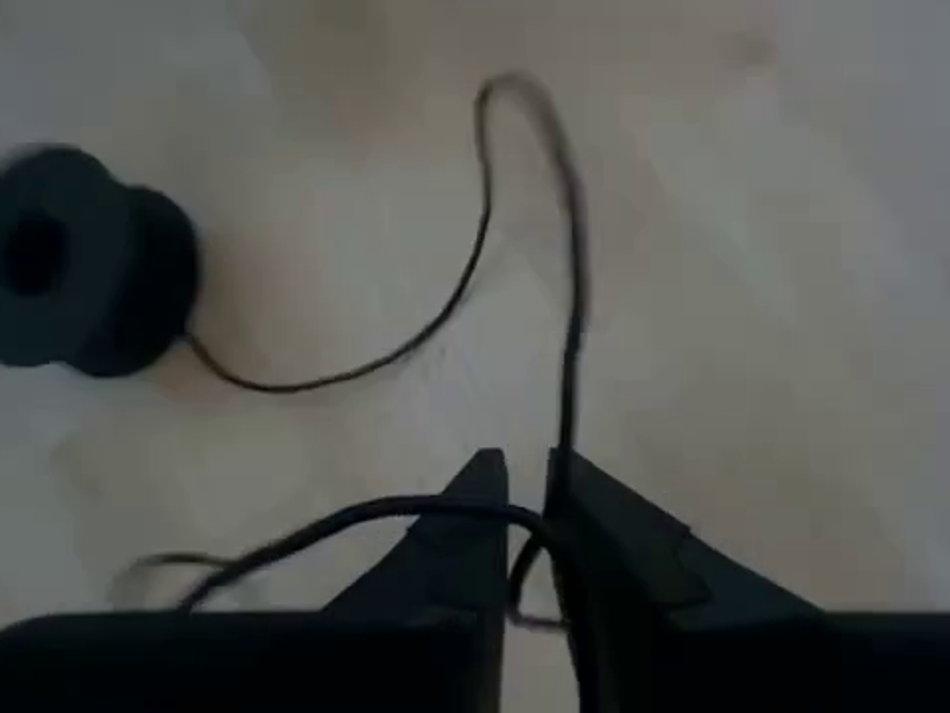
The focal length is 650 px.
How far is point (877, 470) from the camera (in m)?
0.156
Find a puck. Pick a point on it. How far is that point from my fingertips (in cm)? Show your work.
Where the fingertips would meet: pixel (528, 469), depth ≈ 10.9 cm
Puck: pixel (76, 258), depth ≈ 17.9 cm
Forward = object depth - fingertip depth = 17.9 - 10.9 = 7.0 cm
Right of the fingertips ≈ -11.9 cm
Down from the fingertips ≈ -4.7 cm
Straight-line distance = √(forward² + right² + down²) = √(7.0² + (-11.9)² + (-4.7)²) = 14.6 cm
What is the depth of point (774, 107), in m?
0.176
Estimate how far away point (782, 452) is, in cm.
16.2
